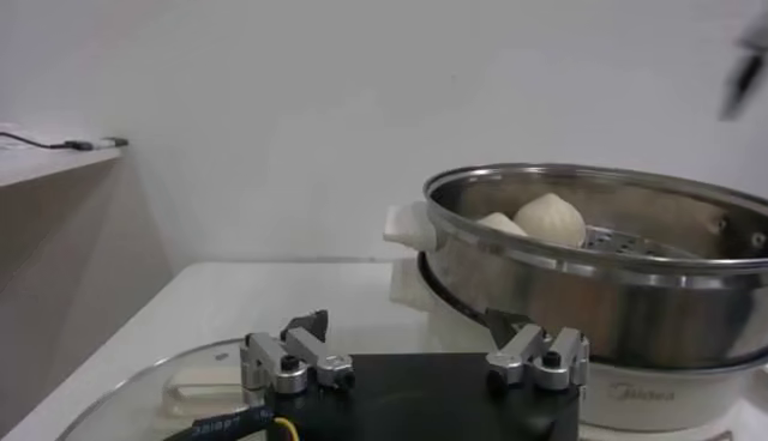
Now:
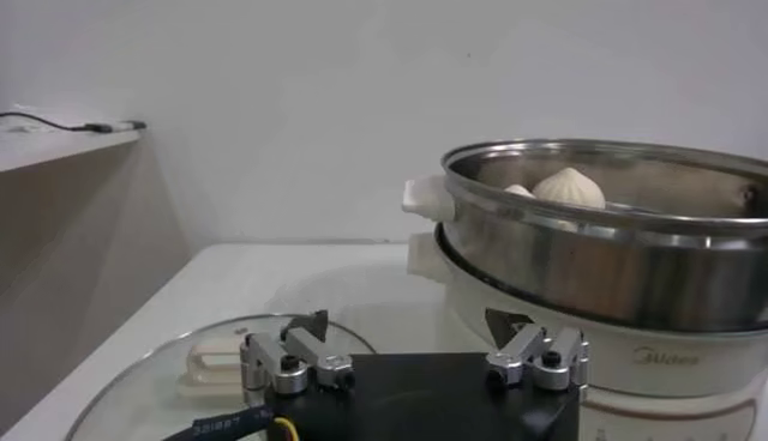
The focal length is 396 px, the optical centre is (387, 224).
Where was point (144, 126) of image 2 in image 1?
[126, 143]
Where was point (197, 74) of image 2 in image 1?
[181, 92]
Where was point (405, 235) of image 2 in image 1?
[389, 255]
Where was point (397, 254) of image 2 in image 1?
[381, 277]
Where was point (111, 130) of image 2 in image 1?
[91, 147]
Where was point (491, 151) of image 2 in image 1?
[474, 175]
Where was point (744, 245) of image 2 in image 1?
[718, 284]
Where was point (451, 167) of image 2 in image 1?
[433, 194]
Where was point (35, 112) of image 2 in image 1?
[14, 129]
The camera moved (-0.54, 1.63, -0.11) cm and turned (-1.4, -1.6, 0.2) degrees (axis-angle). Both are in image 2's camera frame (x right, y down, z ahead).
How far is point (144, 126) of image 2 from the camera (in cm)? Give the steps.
Match in image 1: (126, 143)
Lens distortion: small
Corrected for the turn = (126, 143) rotated by (1.4, 1.6, -0.2) degrees = (140, 135)
Parallax in y = 135 - 126 = 9 px, too small to triangulate
Estimated depth ≈ 66.9 cm
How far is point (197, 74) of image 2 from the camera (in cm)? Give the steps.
Match in image 1: (181, 92)
Lens distortion: small
Corrected for the turn = (181, 92) rotated by (1.4, 1.6, -0.2) degrees = (193, 84)
Parallax in y = 84 - 74 = 10 px
Pixels from centre = 84 - 224 = -140 px
Depth = (focal length · move down - pixels from centre · move ahead) / parallax = (396 · 1.63 - (-140) · (-0.11)) / 10 = (645.48 - 15.4) / 10 = 630.08 / 10 = 63.0 cm
